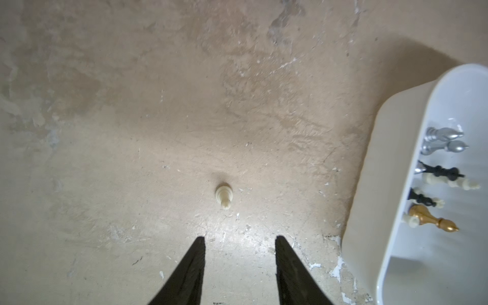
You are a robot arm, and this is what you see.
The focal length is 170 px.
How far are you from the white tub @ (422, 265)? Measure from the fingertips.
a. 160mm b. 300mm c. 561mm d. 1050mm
b
